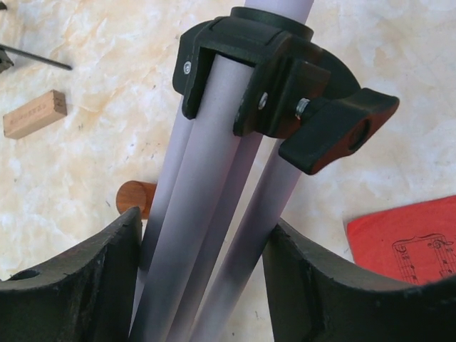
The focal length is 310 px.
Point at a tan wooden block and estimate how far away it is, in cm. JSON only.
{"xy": [42, 112], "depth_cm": 30.1}
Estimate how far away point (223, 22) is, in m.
0.090
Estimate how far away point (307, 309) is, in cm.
7.8
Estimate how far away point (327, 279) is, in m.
0.069
